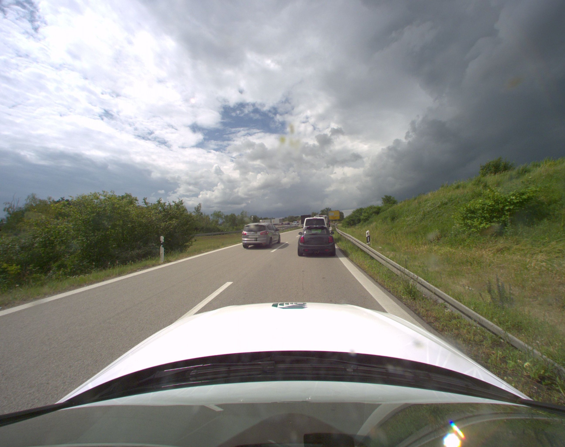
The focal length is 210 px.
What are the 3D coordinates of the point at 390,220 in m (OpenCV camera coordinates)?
(11.42, -0.13, 23.17)

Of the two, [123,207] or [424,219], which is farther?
[424,219]

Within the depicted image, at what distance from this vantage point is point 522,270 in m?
5.25

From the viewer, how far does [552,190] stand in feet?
33.6

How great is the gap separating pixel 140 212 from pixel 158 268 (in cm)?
880

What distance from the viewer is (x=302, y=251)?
9475mm

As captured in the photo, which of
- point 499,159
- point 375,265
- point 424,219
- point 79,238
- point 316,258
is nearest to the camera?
point 375,265

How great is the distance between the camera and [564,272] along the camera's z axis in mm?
4420

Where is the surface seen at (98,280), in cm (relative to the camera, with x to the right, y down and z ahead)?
(-546, 167, 615)

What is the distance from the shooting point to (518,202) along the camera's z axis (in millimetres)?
9898

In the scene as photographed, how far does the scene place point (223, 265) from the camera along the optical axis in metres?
7.88

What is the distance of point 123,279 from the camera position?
6202mm

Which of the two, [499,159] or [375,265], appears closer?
[375,265]

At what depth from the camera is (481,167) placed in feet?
114

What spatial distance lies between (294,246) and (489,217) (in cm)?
1017

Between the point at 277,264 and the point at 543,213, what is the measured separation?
11682mm

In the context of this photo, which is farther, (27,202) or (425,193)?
(27,202)

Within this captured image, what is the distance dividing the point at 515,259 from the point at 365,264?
3838mm

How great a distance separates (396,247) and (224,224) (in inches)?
2942

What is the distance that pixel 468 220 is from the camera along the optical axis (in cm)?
1090

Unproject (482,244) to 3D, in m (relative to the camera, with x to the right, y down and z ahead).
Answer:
(8.72, 0.98, 9.40)

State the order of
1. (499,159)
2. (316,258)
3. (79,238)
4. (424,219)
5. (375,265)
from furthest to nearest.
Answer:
(499,159) > (424,219) > (79,238) > (316,258) > (375,265)

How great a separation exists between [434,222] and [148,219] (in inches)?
780
